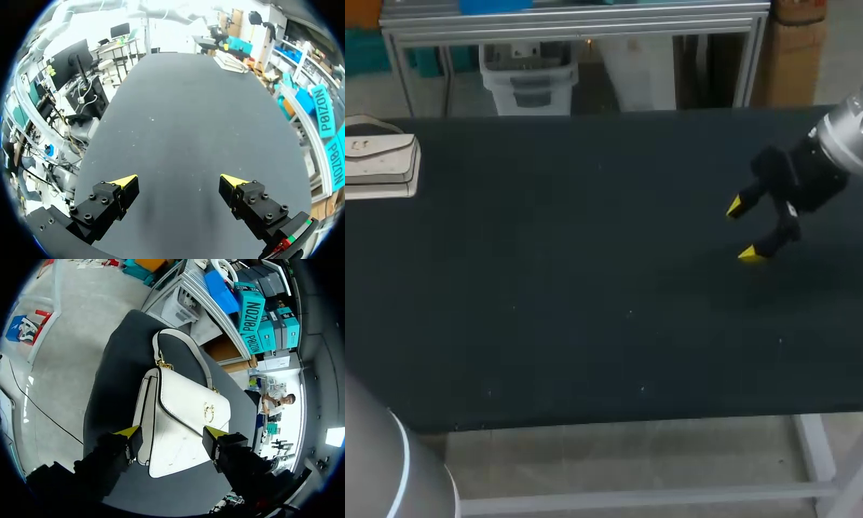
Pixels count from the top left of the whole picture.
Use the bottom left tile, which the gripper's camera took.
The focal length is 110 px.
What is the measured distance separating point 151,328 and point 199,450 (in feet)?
0.71

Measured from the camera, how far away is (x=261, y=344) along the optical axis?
748 millimetres

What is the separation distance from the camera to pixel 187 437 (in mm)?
136

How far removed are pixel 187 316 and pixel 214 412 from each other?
3.276 feet

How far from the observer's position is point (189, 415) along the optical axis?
0.465ft

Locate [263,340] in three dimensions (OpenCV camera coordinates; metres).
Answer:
(0.788, -0.403, 0.692)

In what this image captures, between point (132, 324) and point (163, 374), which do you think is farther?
point (132, 324)

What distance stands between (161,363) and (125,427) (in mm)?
111

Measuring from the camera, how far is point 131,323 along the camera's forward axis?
16.2 centimetres

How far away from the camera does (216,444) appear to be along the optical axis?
7.2cm

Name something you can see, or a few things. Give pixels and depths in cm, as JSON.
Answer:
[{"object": "handbag", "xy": [183, 415], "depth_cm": 13.5}]

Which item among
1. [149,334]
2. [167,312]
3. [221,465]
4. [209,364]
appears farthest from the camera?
[167,312]

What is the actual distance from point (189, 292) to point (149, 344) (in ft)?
1.69

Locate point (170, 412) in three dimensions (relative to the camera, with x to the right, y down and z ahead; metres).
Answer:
(-0.002, 0.027, 0.122)

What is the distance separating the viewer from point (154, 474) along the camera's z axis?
0.09 metres

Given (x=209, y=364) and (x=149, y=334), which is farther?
(x=209, y=364)

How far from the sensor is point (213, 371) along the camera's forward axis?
308mm

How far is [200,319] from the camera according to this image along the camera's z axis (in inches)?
42.46
